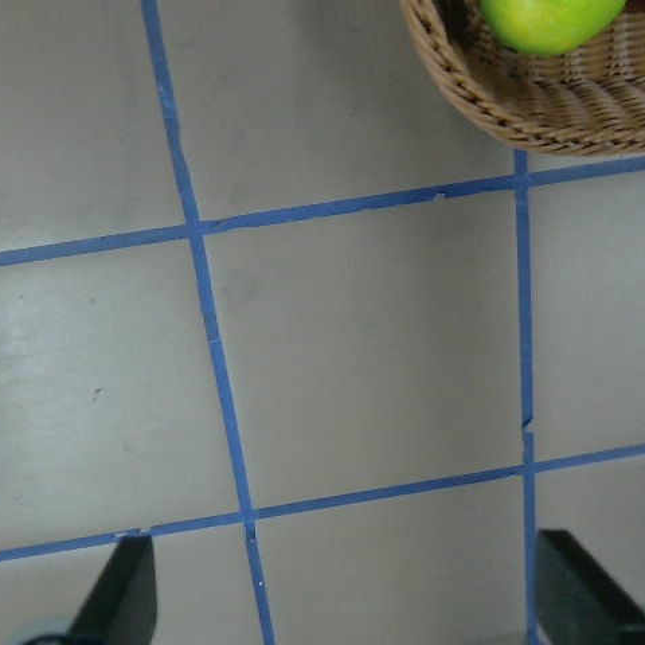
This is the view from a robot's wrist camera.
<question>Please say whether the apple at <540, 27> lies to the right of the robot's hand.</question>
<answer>yes</answer>
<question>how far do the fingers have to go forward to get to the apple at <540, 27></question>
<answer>Looking down the gripper's axis, the fingertips are behind the apple at <540, 27> by 0.211 m.</answer>
